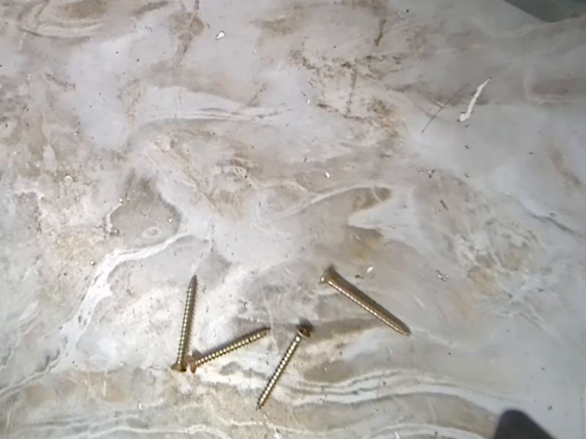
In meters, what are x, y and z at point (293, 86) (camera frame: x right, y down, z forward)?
(-0.001, -0.056, 0.253)

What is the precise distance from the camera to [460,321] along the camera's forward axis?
9.93 inches

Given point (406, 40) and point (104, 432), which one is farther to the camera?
point (104, 432)

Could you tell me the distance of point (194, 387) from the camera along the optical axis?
273 millimetres

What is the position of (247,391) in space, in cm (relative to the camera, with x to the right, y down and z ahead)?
(-2.2, 6.8, 27.0)

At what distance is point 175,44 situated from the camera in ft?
0.852

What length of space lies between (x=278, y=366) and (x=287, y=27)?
138 mm

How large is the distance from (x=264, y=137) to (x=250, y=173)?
17 millimetres

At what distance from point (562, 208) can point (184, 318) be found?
0.160 metres

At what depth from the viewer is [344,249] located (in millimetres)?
257

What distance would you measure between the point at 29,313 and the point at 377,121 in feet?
0.621

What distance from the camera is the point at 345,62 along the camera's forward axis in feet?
0.817

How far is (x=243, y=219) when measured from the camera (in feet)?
0.861

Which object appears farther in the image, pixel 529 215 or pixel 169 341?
pixel 169 341

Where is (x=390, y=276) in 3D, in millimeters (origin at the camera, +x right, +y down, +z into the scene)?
(38, 20, 255)

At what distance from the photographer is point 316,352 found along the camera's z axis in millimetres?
263

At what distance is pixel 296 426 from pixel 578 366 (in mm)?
111

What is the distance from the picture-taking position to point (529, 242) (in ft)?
0.804

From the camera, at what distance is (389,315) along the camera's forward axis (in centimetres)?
25.4

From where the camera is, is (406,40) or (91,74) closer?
(406,40)

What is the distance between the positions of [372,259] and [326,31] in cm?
9.3
